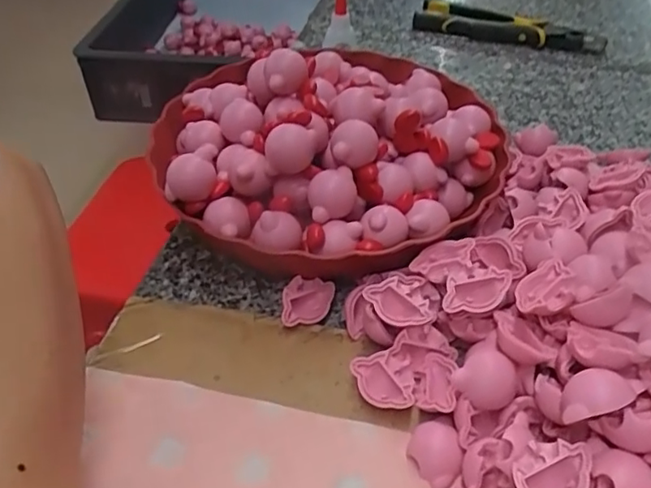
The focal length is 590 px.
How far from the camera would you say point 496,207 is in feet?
1.21

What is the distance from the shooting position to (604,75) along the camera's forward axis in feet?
1.80

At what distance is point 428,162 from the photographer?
372mm

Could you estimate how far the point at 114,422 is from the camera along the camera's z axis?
289 mm

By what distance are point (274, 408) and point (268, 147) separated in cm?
14.5

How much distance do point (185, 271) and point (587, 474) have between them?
0.25m

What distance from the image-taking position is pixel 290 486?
0.27 metres

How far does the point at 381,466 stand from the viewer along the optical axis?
0.28 metres

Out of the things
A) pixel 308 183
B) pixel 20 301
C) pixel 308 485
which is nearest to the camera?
pixel 20 301

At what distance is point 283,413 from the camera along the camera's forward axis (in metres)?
0.30

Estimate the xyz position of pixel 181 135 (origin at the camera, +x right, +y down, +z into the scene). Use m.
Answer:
(-0.100, -0.075, 0.406)

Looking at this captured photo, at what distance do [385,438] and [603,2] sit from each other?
0.59 m

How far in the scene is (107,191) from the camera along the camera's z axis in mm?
873

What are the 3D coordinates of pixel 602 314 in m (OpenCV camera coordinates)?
(0.128, 0.033, 0.270)

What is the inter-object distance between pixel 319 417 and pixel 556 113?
0.35 meters

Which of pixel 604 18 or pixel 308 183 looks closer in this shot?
pixel 308 183

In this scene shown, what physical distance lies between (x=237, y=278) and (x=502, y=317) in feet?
0.54

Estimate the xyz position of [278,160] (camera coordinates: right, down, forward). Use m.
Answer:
(-0.027, -0.049, 0.339)

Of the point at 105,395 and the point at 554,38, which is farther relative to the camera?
the point at 554,38

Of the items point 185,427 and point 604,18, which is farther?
point 604,18

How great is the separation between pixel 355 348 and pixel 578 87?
358 mm

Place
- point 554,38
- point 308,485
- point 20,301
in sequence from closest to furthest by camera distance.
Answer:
point 20,301
point 308,485
point 554,38

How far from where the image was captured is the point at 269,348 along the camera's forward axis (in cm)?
32.9
